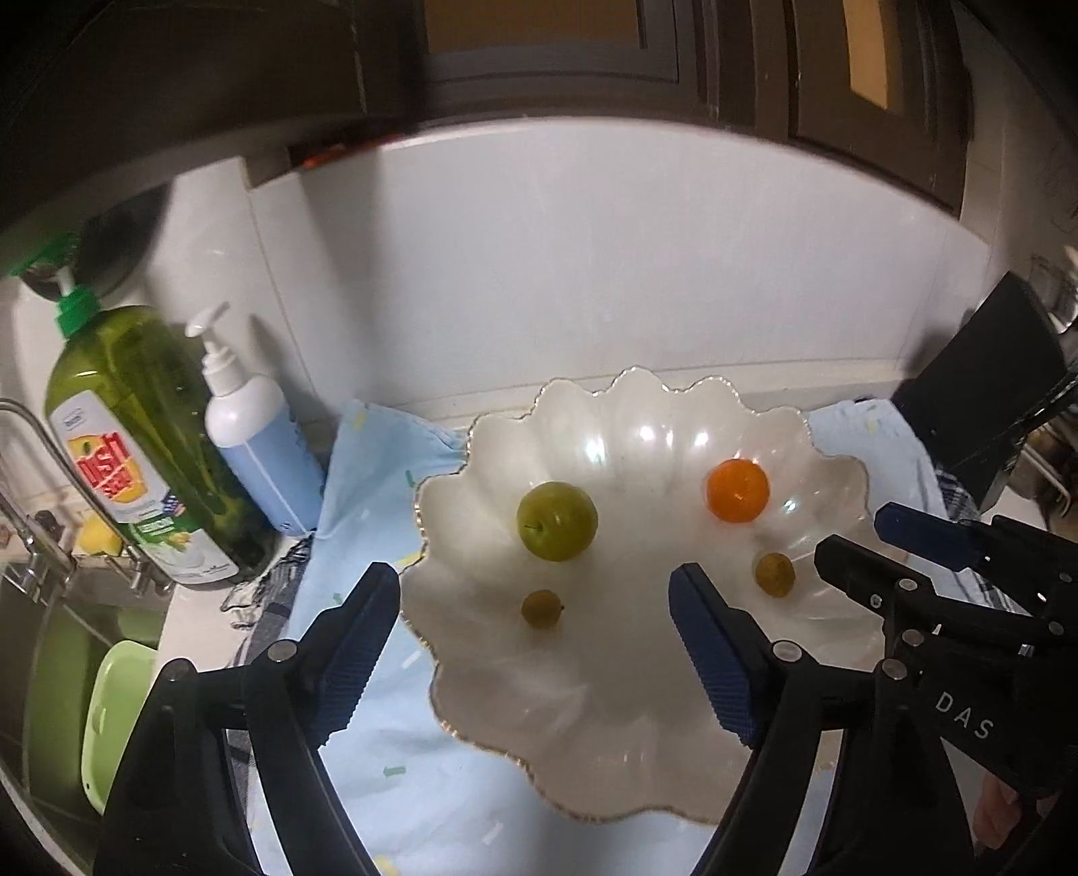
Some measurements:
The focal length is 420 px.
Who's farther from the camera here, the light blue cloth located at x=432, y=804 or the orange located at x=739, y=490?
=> orange
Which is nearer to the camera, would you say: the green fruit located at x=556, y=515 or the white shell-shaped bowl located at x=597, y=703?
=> white shell-shaped bowl
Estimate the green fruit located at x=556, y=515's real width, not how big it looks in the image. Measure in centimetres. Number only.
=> 4.7
